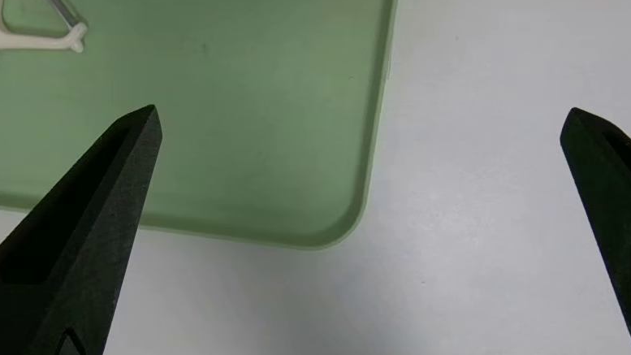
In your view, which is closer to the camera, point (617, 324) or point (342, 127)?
point (342, 127)

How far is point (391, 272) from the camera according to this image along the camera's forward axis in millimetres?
350

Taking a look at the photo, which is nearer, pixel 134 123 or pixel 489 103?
pixel 134 123

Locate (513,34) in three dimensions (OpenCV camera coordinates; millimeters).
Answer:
(121, -87, 317)

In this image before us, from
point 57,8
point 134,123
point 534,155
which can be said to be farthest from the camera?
point 534,155

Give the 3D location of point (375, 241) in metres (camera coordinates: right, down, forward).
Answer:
(0.039, 0.041, 0.345)

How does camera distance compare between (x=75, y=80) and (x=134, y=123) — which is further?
(x=75, y=80)

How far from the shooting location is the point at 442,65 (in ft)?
1.051

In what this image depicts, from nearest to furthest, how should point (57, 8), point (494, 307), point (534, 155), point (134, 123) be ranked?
1. point (134, 123)
2. point (57, 8)
3. point (534, 155)
4. point (494, 307)

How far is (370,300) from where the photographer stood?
0.354m

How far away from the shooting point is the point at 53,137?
1.074ft

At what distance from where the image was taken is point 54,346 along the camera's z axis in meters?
0.075

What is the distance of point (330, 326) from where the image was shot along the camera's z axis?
358mm

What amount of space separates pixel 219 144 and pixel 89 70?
91 mm

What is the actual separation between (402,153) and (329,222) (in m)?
0.064

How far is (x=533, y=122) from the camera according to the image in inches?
12.92

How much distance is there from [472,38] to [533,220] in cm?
12.4

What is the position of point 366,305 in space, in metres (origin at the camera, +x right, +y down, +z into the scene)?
(0.034, 0.084, 0.355)

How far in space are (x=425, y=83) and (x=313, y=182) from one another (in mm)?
93

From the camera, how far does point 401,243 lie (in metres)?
0.345

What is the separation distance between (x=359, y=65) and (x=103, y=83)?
0.516ft

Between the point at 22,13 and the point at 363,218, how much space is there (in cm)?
24.4

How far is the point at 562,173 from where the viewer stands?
335 mm
